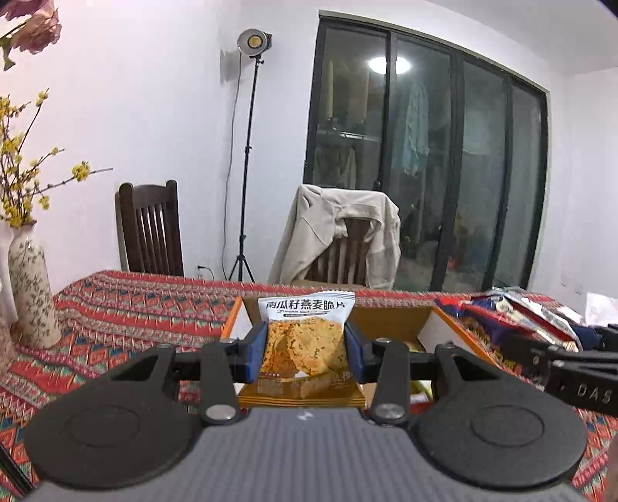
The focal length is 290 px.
[request] Which one is closer to the lens, point (510, 131) or point (166, 237), in this image?
[reply] Point (166, 237).
[request] What distance is point (162, 208) from the camera at, in cm? A rough figure will do.
[reply] 98 centimeters.
[request] What's the camera's distance to point (465, 70), in cm? A rough figure will do.
[reply] 177 centimeters.
[request] Which has more distance from the camera: point (237, 249) or point (433, 256)?
[reply] Point (433, 256).
[request] Please tell me the depth of point (482, 90) as seen from the camera. (in cm) A rough figure will do.
[reply] 182 centimeters.
[request] Next, the distance between point (162, 208) and point (510, 131). (in cm) A rough figure will do.
[reply] 264 centimeters.
[request] How far is point (166, 237) located from point (433, 256), in cm? A rough figure will do.
[reply] 200 centimeters.
[request] Quick check: how far is point (237, 249) from point (465, 70), in cm? A rough figure will do.
[reply] 233 centimeters.
